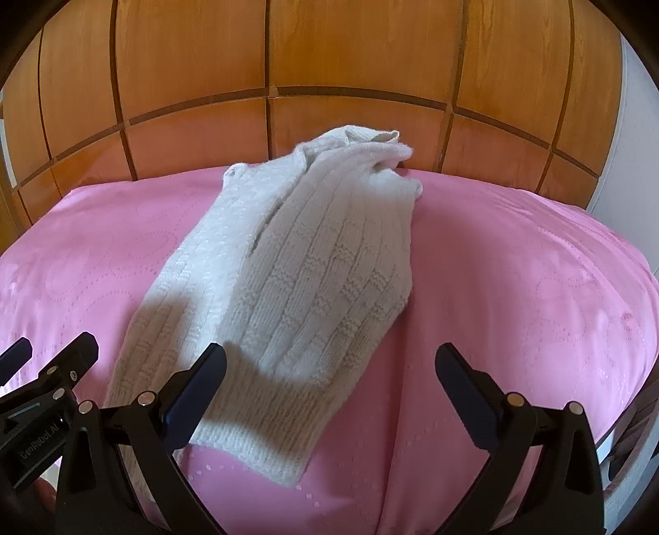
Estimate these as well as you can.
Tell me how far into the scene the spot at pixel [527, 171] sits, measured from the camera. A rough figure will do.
561 mm.
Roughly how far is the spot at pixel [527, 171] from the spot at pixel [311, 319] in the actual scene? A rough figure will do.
833 mm.
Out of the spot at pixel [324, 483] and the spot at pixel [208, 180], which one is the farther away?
The spot at pixel [208, 180].
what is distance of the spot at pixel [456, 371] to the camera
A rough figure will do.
83 mm.
